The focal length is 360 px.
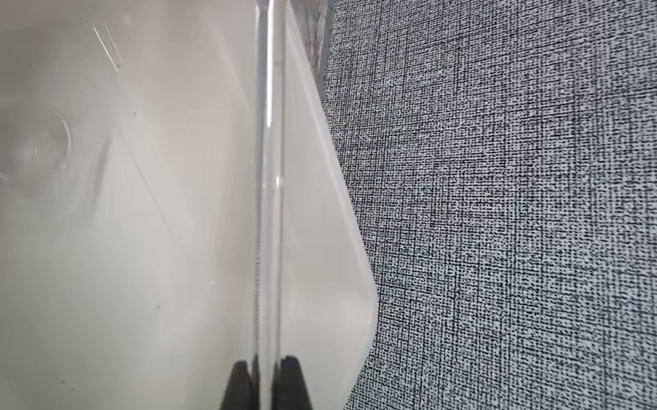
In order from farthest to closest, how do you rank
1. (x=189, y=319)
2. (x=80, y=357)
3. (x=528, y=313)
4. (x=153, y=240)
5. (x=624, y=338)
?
(x=528, y=313) > (x=624, y=338) > (x=189, y=319) > (x=153, y=240) > (x=80, y=357)

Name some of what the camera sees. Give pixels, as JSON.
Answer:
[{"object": "small clear glass vessel", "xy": [22, 146]}, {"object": "thin white rod", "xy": [269, 182]}]

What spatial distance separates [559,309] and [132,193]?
41.6cm

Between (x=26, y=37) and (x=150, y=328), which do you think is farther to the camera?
(x=150, y=328)

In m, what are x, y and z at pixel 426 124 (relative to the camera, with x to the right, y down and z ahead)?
(0.124, -0.103, 0.508)

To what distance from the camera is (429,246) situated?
476mm

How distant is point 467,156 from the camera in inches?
18.63

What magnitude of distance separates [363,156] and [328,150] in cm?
30.0

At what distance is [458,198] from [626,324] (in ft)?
0.563

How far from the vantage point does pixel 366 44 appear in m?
0.577

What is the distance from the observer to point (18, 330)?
0.222 meters

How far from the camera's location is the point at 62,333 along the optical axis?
0.810ft

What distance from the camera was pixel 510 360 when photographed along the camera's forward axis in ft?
1.361

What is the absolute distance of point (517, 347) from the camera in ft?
1.361

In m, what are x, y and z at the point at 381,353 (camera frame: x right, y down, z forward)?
(0.058, 0.170, 0.477)

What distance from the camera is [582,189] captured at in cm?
41.3

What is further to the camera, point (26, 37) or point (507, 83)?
point (507, 83)

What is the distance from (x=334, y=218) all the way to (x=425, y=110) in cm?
30.5
